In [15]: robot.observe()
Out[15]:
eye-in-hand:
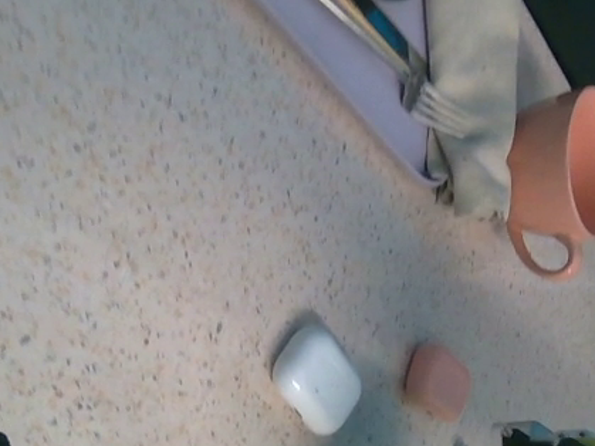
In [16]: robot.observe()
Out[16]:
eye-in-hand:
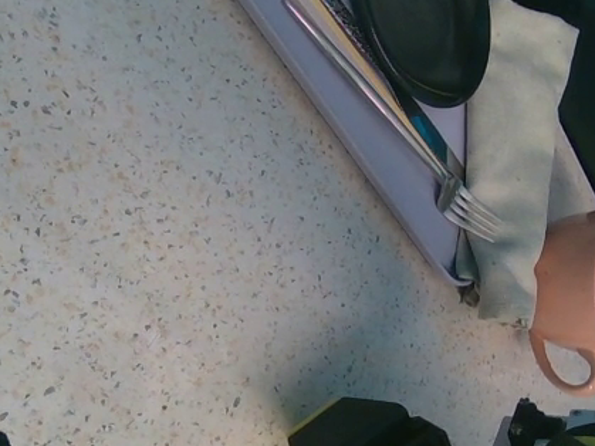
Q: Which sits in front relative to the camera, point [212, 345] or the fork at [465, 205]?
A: Point [212, 345] is closest.
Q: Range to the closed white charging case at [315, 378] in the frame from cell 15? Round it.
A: Somewhere near 12 inches.
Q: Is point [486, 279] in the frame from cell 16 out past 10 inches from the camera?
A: yes
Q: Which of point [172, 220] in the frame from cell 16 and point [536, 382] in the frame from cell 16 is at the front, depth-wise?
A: The closer one is point [172, 220] in the frame from cell 16.
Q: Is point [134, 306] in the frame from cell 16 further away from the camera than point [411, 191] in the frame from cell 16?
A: no
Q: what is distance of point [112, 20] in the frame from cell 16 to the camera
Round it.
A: Depth: 10 inches.
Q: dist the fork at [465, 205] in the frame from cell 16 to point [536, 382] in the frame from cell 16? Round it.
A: That's roughly 8 inches.
